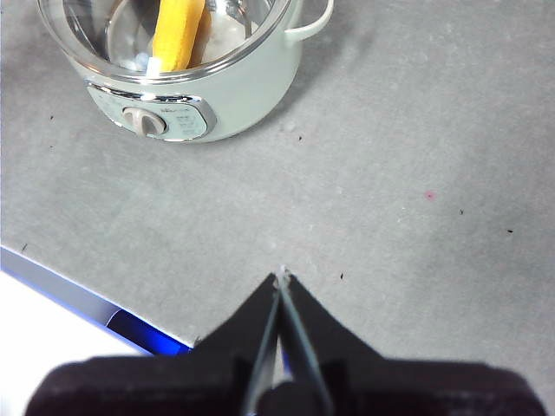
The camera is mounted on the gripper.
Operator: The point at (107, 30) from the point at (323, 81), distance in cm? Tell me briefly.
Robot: Straight line: 25.2 cm.
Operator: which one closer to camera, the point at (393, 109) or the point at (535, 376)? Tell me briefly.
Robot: The point at (535, 376), I think.
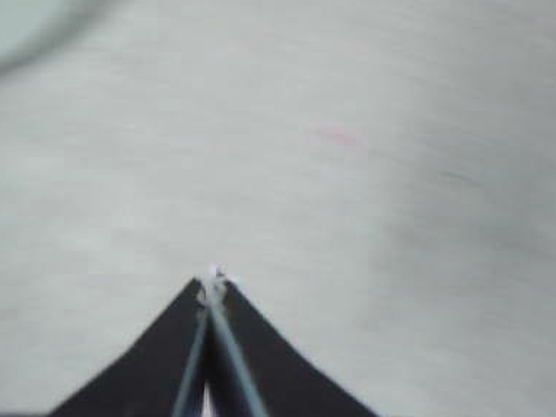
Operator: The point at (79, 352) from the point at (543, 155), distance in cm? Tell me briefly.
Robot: Straight line: 33.4 cm.
